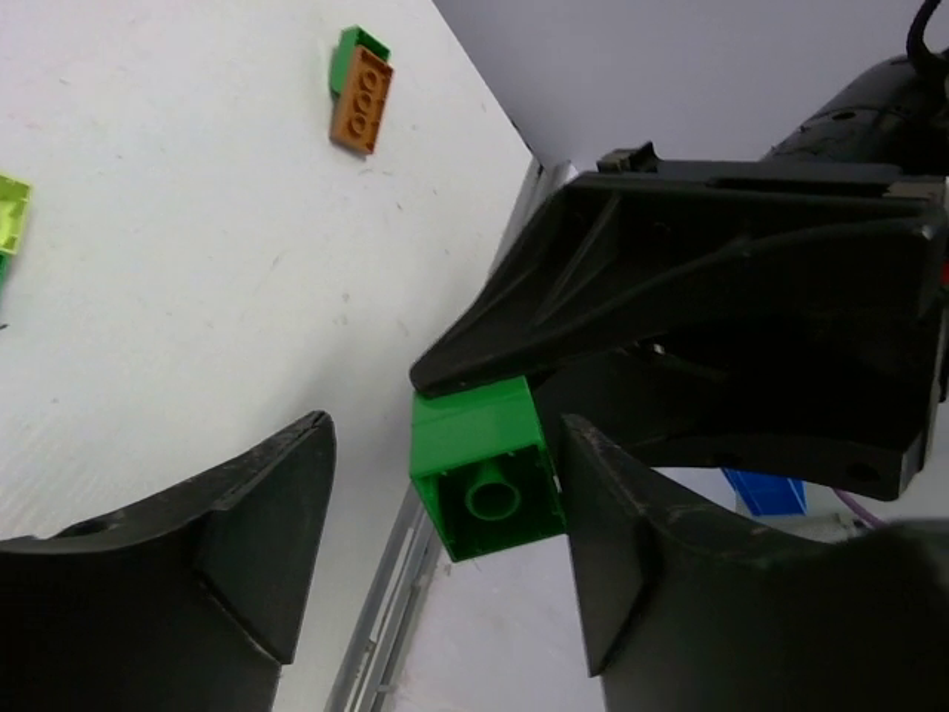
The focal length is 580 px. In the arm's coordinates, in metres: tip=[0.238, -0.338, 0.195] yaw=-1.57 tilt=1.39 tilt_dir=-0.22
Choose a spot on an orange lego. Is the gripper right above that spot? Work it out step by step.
Orange lego: at (361, 104)
Where the gripper would land: (442, 426)
Offset right in the picture ≈ 0.078 m (as if seen from straight overhead; perspective puts the point's pixel left of the landing spot)
Offset up in the picture ≈ 0.279 m
Picture right, in the arm's axes = (cos(yaw), sin(yaw)) = (cos(-1.57), sin(-1.57)) = (0.001, -1.000)
Picture up, in the arm's axes = (-sin(yaw), cos(yaw)) = (1.000, 0.001)
Move = offset right × picture right + offset up × picture up = 0.078 × (0.001, -1.000) + 0.279 × (1.000, 0.001) = (0.279, -0.078) m
Target = tip + move = (0.238, -0.338) + (0.279, -0.078) = (0.517, -0.416) m
Length of the move = √(0.279² + (-0.078)²) = 0.290 m
Lined up (within 0.02 m)? 0.290 ≥ 0.02, so no
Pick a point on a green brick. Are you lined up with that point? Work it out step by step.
Green brick: at (482, 470)
Where the gripper would land: (442, 426)
Offset right in the picture ≈ 0.002 m
Offset up in the picture ≈ -0.013 m
Picture right, in the arm's axes = (cos(yaw), sin(yaw)) = (cos(-1.57), sin(-1.57)) = (0.001, -1.000)
Picture up, in the arm's axes = (-sin(yaw), cos(yaw)) = (1.000, 0.001)
Move = offset right × picture right + offset up × picture up = 0.002 × (0.001, -1.000) + (-0.013) × (1.000, 0.001) = (-0.013, -0.002) m
Target = tip + move = (0.238, -0.338) + (-0.013, -0.002) = (0.225, -0.340) m
Length of the move = √((-0.013)² + (-0.002)²) = 0.013 m
Lined up (within 0.02 m)? 0.013 < 0.02, so yes
